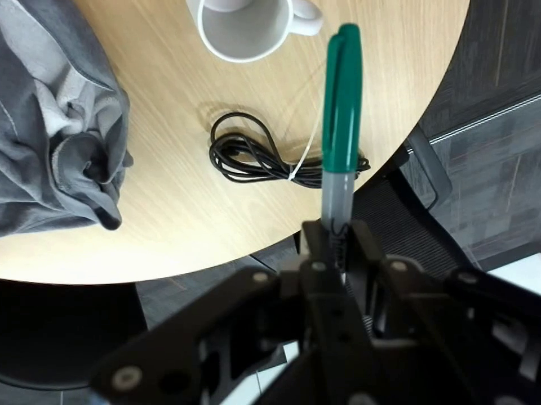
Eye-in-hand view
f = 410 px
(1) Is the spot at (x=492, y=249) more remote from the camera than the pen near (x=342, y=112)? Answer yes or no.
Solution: yes
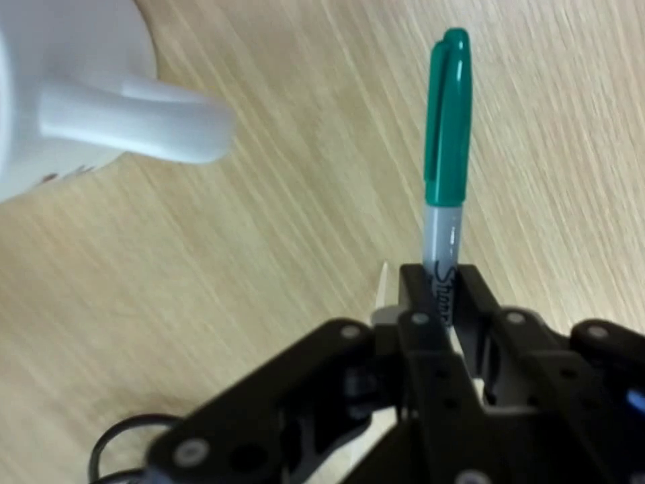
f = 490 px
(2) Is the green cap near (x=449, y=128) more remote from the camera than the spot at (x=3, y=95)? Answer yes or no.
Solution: yes
